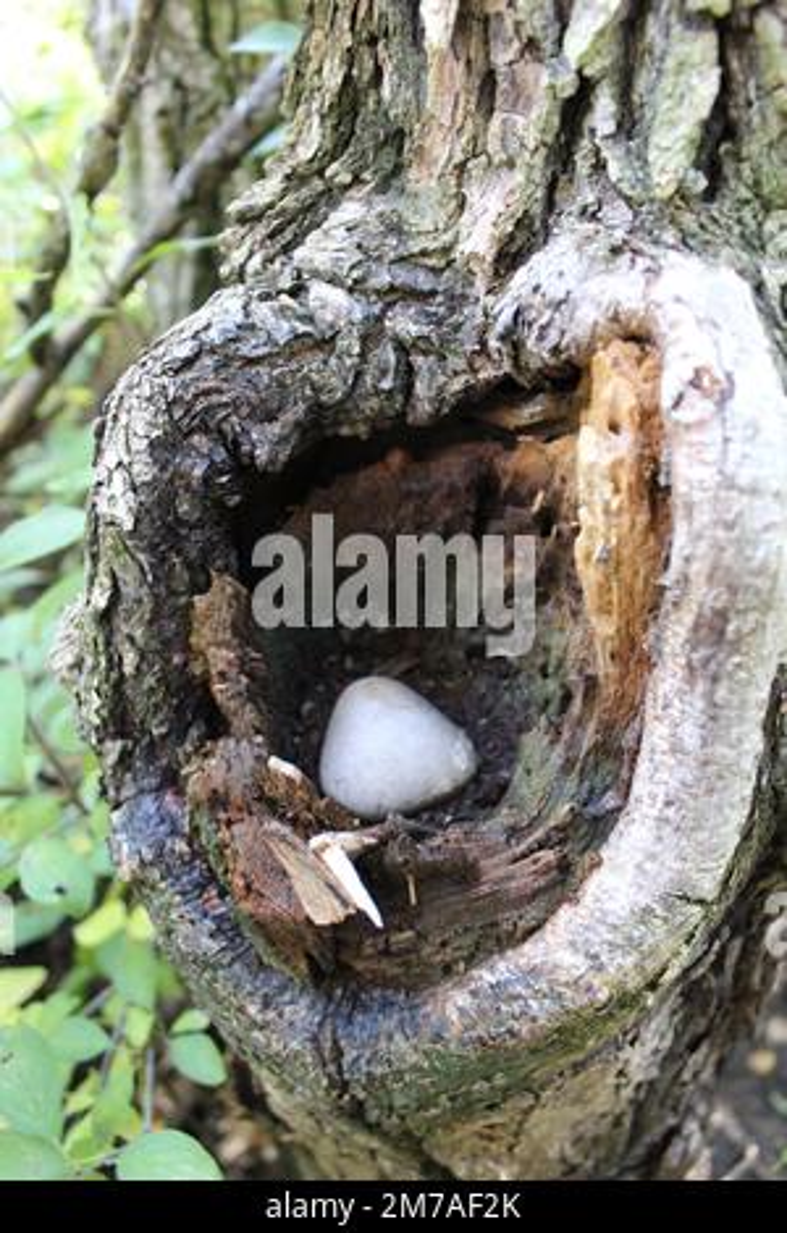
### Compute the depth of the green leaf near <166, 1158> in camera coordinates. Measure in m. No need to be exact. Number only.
0.62

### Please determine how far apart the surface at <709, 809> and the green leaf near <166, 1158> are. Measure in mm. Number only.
214

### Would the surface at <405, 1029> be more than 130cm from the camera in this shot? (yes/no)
No

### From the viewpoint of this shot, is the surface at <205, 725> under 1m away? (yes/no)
Yes

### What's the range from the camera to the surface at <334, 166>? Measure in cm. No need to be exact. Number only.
66

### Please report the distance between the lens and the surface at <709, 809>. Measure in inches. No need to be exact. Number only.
23

